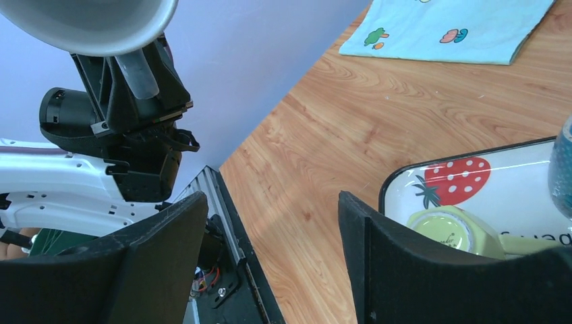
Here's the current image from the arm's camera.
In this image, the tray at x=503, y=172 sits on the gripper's right.
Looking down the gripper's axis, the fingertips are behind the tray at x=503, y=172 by 11.7 cm.
